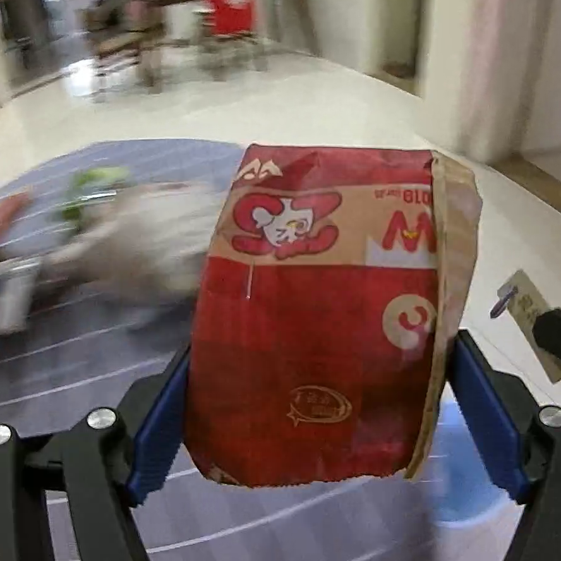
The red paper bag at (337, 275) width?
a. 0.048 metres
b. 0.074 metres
b.

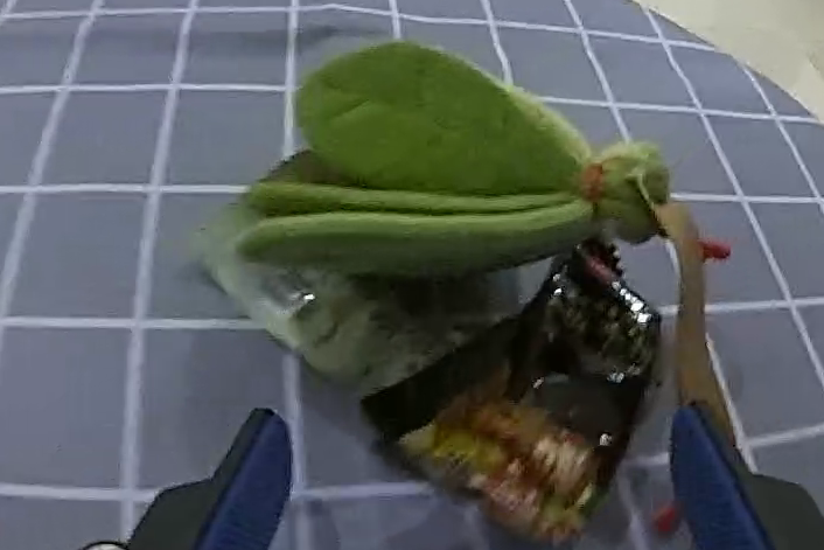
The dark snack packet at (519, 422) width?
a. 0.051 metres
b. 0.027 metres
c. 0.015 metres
a.

